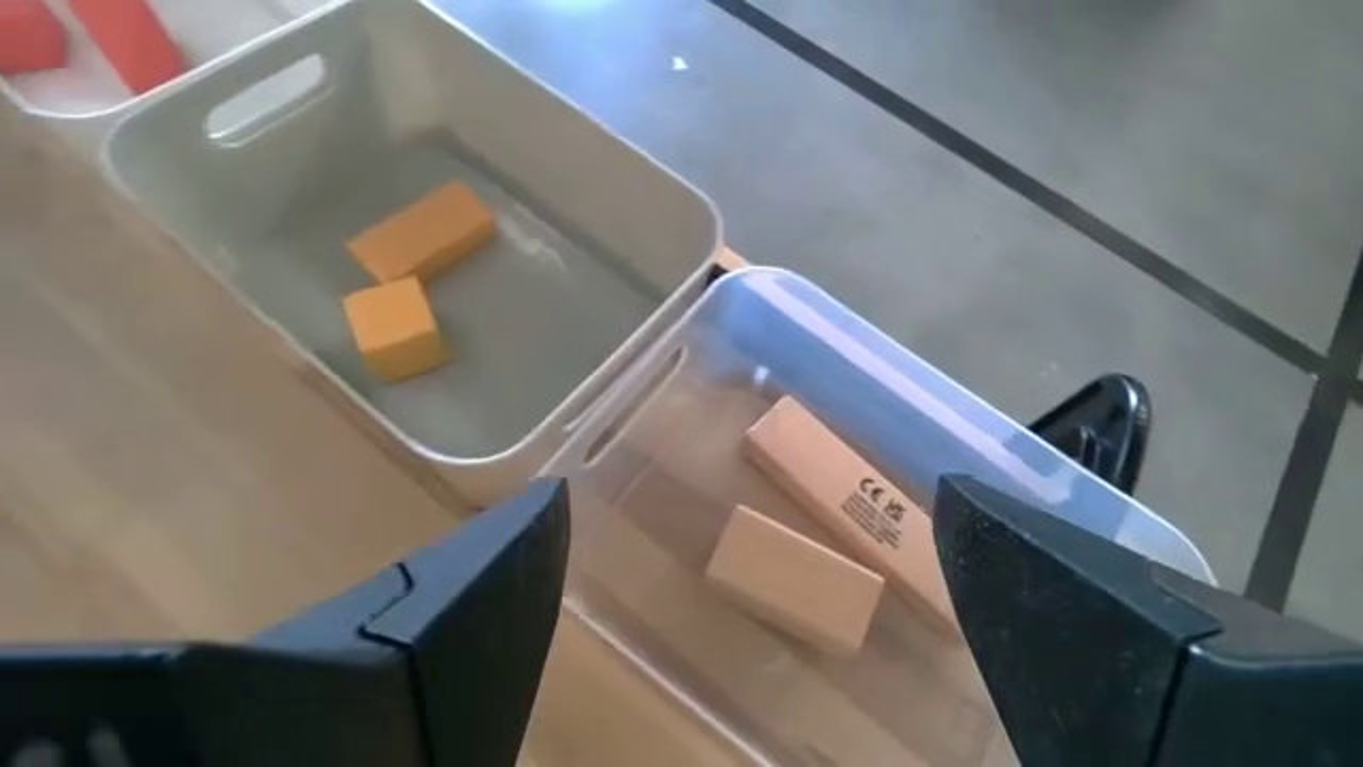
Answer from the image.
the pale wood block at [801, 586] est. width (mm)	34
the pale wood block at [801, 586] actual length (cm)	6
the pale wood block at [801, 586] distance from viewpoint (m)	0.25
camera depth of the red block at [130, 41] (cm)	34
